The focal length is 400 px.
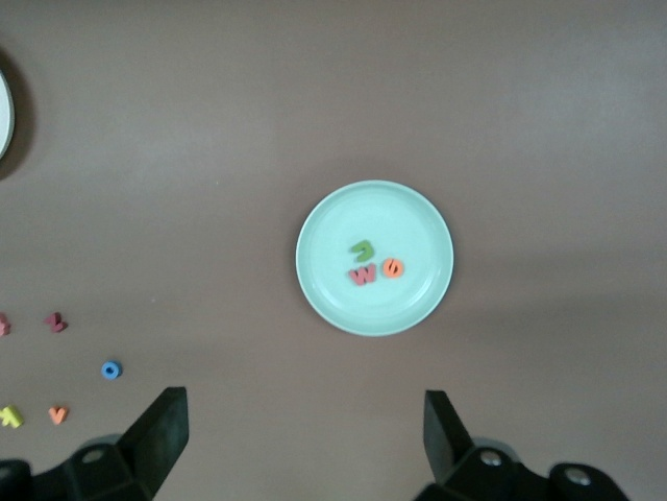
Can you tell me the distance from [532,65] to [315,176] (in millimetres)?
296

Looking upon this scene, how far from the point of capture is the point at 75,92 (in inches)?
20.47

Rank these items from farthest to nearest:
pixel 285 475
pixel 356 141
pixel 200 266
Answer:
pixel 285 475, pixel 200 266, pixel 356 141

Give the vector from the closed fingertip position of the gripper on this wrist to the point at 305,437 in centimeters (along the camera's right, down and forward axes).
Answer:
(-3.3, 20.9, 41.8)

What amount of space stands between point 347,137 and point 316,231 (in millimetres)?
125

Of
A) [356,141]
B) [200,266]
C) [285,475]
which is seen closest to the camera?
[356,141]

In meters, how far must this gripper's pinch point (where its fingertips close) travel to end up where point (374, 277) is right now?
0.37

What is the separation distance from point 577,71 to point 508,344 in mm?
353

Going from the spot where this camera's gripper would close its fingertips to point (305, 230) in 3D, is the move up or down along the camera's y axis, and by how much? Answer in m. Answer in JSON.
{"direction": "up", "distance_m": 0.087}

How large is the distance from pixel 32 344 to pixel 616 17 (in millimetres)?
882

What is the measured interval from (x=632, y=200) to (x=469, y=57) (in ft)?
0.89

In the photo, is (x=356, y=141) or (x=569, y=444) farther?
(x=569, y=444)

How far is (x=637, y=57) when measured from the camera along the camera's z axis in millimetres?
476

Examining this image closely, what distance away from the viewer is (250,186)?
527 millimetres

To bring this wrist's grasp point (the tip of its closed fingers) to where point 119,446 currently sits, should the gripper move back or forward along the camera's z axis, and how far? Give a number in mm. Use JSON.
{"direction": "back", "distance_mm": 49}

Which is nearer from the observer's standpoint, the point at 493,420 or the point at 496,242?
the point at 496,242

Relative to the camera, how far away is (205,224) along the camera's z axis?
0.54 meters

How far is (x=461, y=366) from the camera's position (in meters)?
0.55

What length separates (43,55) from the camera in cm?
51.5

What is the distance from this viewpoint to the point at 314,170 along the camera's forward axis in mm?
519

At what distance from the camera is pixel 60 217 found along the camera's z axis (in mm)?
549

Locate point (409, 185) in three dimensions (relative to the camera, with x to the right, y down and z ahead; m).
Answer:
(0.093, -0.085, 0.515)

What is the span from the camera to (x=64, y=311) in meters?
0.57

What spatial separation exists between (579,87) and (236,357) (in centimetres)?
56.5

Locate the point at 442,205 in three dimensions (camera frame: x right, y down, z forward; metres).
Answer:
(0.136, -0.060, 0.517)

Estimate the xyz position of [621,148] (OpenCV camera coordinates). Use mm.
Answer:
(353, -128, 493)

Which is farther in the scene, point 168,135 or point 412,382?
point 412,382
